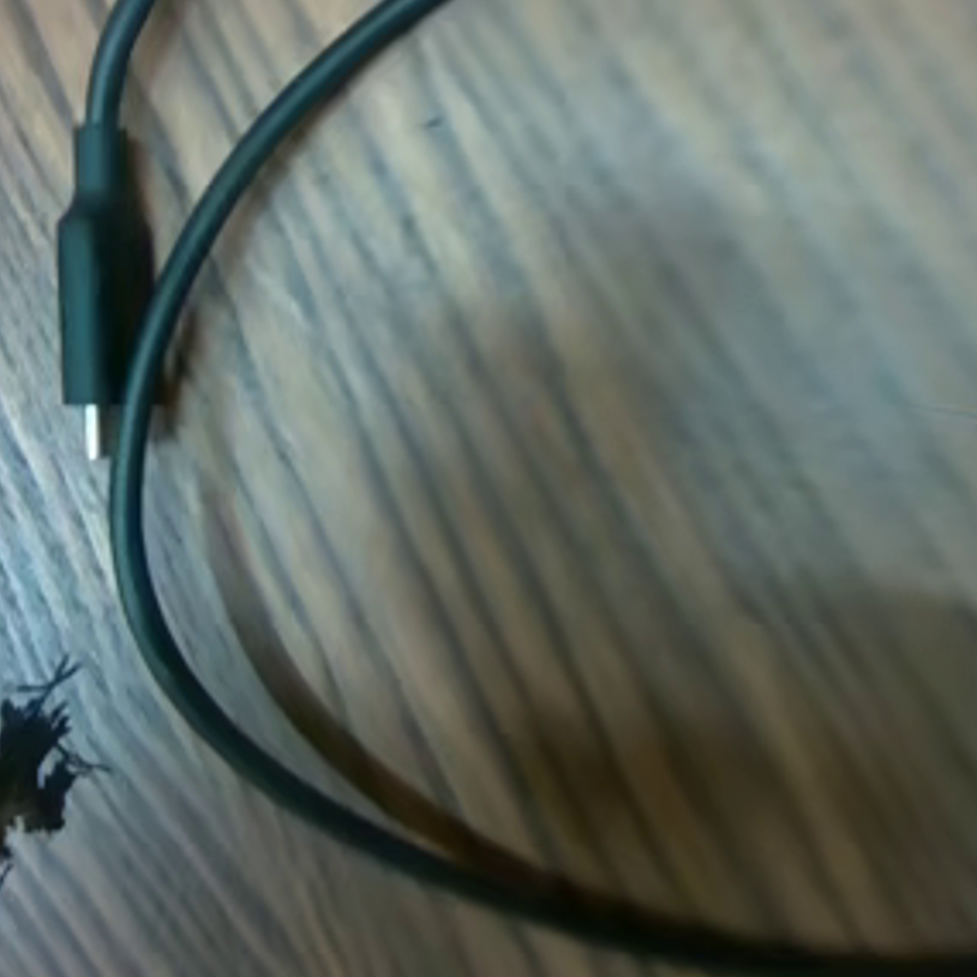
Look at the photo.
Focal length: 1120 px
- What depth would a depth sensor at the camera report for the small plug located at (104, 255)?
1: 258 mm
2: 138 mm
3: 40 mm
4: 74 mm
- 2
- The small plug located at (104, 255) width?
1: 45 mm
2: 22 mm
3: 11 mm
- 3
- What length does the small plug located at (104, 255) have?
1: 39 mm
2: 73 mm
- 1
